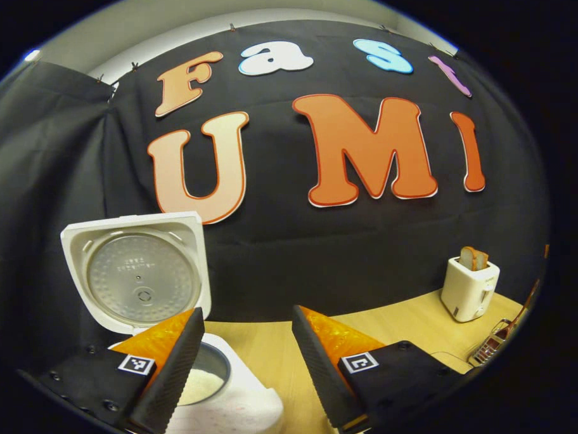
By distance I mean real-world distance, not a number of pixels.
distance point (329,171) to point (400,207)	0.208m
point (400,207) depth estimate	0.458m
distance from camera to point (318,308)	0.536m
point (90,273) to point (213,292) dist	0.377m
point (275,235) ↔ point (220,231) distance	0.142m
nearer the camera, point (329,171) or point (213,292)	point (329,171)
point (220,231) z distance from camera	0.493m
